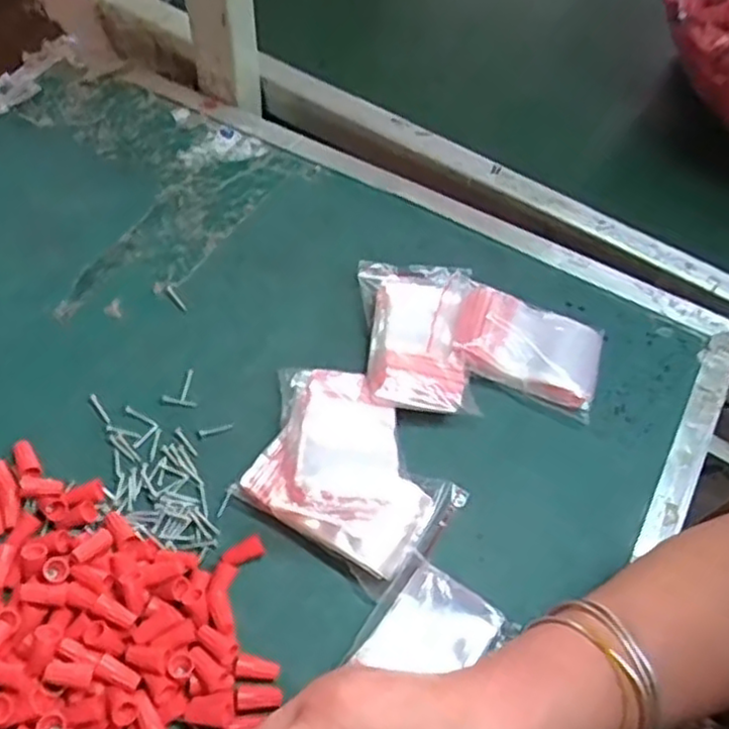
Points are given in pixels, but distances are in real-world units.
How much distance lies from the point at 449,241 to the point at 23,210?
310 mm

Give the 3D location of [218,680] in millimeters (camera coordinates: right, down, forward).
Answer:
(-72, 156, 352)

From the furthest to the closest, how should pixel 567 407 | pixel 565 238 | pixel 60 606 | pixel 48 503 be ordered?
pixel 565 238 > pixel 567 407 > pixel 48 503 > pixel 60 606

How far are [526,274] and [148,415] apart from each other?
0.899 feet

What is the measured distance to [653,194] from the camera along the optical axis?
665 millimetres

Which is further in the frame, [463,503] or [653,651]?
[463,503]

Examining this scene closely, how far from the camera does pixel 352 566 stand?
382 mm

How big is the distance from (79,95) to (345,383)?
35.2cm

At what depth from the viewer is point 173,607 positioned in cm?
36.5

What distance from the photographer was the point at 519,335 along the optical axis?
0.444 meters

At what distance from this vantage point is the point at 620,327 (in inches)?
18.90

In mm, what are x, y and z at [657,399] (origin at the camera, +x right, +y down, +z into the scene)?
(188, 22, 456)

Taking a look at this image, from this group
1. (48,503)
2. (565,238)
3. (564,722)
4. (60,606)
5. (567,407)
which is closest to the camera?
(564,722)

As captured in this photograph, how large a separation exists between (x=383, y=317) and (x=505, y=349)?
8.0 cm

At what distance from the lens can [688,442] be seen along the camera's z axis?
1.444 feet

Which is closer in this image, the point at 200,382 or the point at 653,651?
the point at 653,651

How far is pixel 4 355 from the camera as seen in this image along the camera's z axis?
17.85 inches

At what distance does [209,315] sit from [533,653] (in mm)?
289

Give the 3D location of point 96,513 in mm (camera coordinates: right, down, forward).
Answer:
(-147, 82, 390)

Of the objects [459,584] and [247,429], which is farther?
[247,429]

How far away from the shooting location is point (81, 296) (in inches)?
18.71

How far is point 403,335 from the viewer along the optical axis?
435 mm

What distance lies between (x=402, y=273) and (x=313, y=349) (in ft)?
0.279
